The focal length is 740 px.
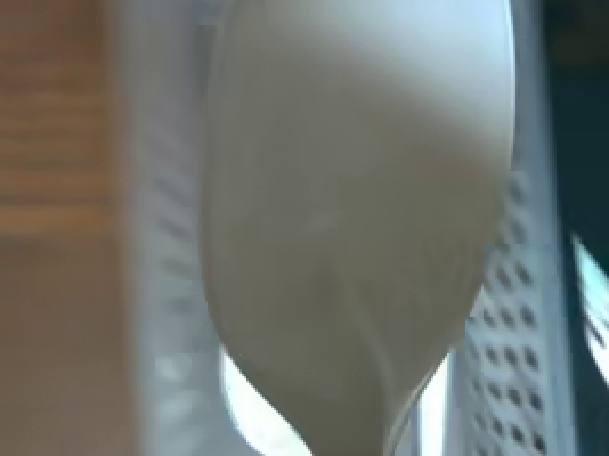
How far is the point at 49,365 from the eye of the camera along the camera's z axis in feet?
0.985

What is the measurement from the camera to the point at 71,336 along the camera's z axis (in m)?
0.302

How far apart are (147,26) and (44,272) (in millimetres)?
110

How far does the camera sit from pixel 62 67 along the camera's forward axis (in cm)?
31.6

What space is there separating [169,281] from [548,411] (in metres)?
0.159

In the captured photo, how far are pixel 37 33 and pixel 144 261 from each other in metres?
0.104

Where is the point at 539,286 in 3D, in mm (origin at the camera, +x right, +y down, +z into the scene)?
(72, 18, 223)

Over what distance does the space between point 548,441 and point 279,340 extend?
0.161m

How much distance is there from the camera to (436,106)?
84 mm

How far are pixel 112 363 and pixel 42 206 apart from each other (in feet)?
0.230

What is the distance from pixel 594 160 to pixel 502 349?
0.108 meters

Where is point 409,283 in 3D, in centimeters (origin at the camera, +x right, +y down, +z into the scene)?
(1.2, 0.7, 8.6)

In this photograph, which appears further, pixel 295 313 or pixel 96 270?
pixel 96 270

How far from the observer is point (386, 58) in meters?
0.084

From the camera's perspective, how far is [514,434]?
249 mm

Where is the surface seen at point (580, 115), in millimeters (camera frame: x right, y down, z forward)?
(119, -48, 318)

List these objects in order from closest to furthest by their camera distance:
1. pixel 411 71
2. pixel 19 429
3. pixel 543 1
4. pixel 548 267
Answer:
pixel 411 71, pixel 548 267, pixel 543 1, pixel 19 429

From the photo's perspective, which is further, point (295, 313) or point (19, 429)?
point (19, 429)

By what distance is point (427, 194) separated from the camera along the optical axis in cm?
8.5

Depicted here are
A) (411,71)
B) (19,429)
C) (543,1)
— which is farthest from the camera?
(19,429)

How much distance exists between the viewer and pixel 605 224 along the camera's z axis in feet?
1.020

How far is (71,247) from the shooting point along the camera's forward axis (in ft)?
1.006
